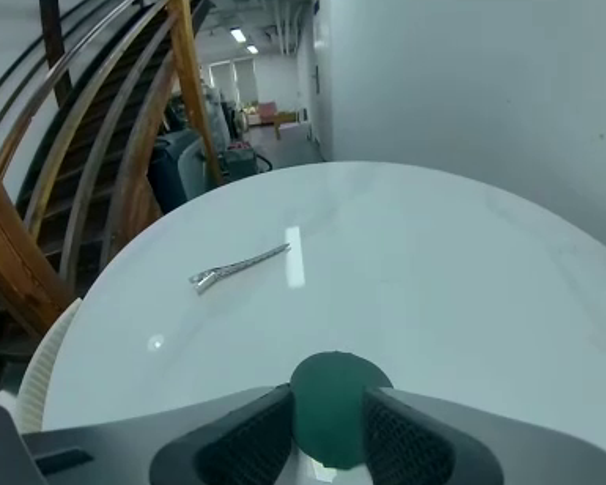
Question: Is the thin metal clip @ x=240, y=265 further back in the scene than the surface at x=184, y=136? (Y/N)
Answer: N

